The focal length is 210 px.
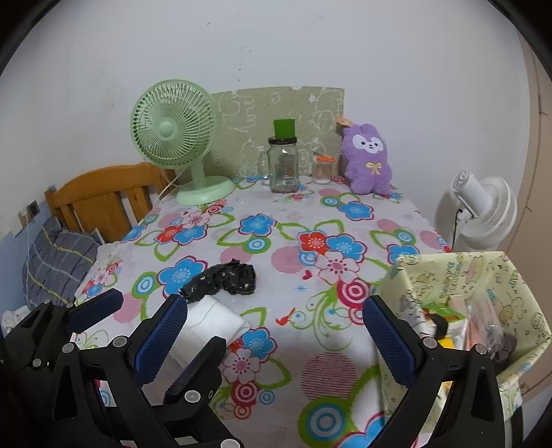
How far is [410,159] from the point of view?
57.9 centimetres

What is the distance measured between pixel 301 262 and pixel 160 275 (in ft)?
0.752

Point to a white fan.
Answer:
[480, 210]

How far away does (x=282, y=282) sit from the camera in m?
0.292

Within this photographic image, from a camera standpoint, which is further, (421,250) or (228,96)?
(228,96)

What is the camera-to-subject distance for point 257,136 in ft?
1.935

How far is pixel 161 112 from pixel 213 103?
11.2cm

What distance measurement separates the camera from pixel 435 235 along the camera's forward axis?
354 mm

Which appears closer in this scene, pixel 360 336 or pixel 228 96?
pixel 360 336

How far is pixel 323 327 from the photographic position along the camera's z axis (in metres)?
0.227

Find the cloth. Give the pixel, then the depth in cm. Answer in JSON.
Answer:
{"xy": [210, 322], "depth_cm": 21.6}

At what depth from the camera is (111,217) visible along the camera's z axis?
72.9 cm

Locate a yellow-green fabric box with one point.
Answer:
(483, 310)

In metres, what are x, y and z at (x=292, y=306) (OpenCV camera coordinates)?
(0.023, 0.088, 0.257)

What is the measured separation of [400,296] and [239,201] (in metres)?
0.435

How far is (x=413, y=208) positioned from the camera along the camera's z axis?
1.467 ft

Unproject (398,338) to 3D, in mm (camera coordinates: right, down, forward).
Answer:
(52, 42, 70)

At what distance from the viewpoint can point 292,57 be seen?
1.445 feet

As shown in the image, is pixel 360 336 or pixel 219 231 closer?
pixel 360 336

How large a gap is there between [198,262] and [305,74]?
562 mm
